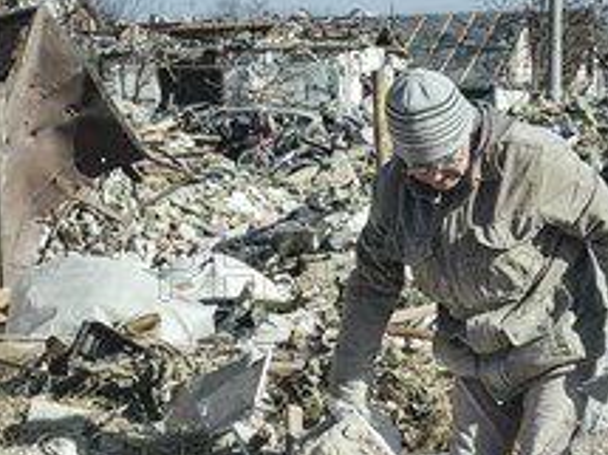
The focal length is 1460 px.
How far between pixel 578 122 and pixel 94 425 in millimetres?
11190

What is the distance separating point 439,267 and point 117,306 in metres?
3.93

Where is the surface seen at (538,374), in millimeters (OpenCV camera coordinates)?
(685, 428, 4212)

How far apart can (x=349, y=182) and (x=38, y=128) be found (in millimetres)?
7258

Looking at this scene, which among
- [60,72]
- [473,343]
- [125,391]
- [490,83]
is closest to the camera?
[473,343]

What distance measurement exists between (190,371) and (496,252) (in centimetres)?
293

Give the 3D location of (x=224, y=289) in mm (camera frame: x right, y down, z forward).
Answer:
(-495, 395, 9277)

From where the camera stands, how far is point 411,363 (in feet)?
23.1

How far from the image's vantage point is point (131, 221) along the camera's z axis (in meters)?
13.2

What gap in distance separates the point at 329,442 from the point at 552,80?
20.4 m

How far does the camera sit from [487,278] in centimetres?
415

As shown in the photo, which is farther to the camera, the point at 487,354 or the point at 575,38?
the point at 575,38

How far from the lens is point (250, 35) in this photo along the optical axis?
2647cm

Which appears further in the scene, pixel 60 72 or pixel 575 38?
pixel 575 38

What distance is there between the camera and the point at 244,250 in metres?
11.8

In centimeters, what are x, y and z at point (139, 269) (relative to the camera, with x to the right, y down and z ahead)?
(-93, 25, 845)

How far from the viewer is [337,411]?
4.57 meters

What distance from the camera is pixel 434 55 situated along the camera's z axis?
1369 inches

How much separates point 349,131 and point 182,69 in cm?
682

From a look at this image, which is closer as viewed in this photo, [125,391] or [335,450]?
[335,450]

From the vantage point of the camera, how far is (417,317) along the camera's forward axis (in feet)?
26.1

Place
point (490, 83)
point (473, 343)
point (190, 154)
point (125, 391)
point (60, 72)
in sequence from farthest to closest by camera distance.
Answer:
1. point (490, 83)
2. point (190, 154)
3. point (60, 72)
4. point (125, 391)
5. point (473, 343)

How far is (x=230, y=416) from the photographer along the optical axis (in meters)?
6.04
